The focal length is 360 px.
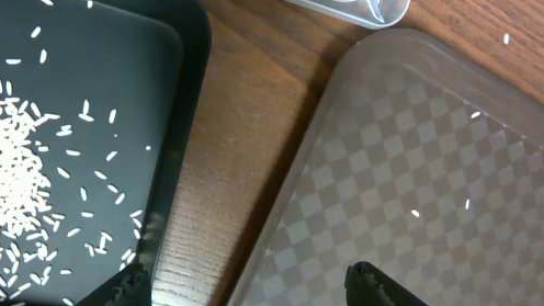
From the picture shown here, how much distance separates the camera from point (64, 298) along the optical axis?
17.7 cm

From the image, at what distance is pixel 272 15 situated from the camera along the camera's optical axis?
7.80 inches

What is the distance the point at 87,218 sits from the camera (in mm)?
177

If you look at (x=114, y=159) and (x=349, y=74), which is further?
(x=349, y=74)

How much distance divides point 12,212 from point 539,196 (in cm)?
33.0

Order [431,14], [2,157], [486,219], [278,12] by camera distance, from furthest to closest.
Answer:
[486,219] > [431,14] > [278,12] > [2,157]

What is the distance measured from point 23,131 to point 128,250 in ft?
0.26

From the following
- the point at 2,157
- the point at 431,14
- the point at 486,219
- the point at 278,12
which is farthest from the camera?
the point at 486,219

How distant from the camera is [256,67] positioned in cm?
19.8

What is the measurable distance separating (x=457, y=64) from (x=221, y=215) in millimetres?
171

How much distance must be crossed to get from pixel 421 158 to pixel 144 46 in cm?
17.8

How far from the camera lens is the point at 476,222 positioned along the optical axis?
0.25 metres

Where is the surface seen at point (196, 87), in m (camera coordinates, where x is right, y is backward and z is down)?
(-0.037, -0.170, -0.032)

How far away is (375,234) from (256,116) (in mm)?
106

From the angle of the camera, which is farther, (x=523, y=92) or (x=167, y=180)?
(x=523, y=92)

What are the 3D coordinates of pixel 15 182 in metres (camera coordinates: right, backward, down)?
(-0.126, -0.166, 0.015)

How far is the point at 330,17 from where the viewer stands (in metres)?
0.21

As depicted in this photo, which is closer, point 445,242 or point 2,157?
point 2,157

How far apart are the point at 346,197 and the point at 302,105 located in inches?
2.43

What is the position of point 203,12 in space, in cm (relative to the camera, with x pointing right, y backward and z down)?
(-2.9, -14.7, -5.8)

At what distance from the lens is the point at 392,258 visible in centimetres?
23.3

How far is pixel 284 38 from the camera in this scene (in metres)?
0.20

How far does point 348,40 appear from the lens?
212 millimetres
